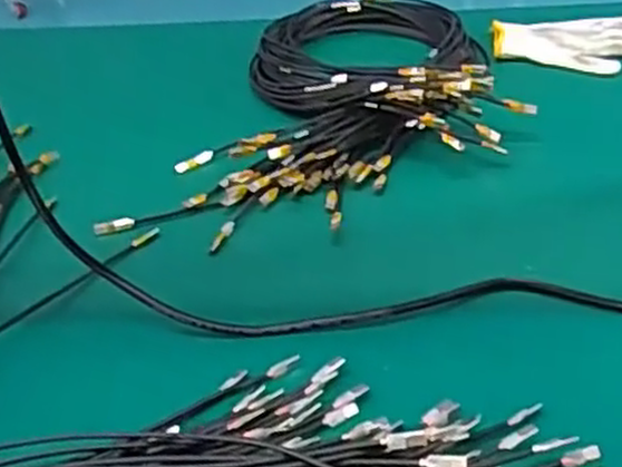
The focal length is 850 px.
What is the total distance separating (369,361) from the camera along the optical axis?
544 millimetres

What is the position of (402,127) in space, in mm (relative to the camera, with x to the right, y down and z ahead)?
(87, -100, 796)

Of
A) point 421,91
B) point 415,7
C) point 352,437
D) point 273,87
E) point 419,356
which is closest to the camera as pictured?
point 352,437

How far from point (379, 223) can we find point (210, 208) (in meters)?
0.147

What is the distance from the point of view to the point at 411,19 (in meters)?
1.010

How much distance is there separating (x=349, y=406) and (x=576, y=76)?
0.518 m

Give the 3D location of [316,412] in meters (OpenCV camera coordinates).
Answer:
(0.003, 0.109, 0.519)

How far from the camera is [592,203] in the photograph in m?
0.698

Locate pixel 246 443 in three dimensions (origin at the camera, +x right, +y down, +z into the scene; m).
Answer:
(-0.037, 0.121, 0.496)

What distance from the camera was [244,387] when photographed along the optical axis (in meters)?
0.550

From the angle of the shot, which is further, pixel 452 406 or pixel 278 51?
pixel 278 51

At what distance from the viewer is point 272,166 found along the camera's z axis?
0.751 metres

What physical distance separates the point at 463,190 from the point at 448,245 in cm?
6.5

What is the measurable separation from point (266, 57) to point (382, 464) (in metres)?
0.589

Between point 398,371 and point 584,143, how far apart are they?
32.7 centimetres

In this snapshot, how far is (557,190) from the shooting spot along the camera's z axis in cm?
71.2

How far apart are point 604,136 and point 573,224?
0.113 meters

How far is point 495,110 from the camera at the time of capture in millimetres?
775

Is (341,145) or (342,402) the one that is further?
(341,145)

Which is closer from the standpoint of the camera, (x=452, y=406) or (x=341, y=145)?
(x=452, y=406)

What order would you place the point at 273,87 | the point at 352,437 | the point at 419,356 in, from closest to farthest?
the point at 352,437 → the point at 419,356 → the point at 273,87

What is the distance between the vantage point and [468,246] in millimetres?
682

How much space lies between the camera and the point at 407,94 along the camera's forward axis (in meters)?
0.769
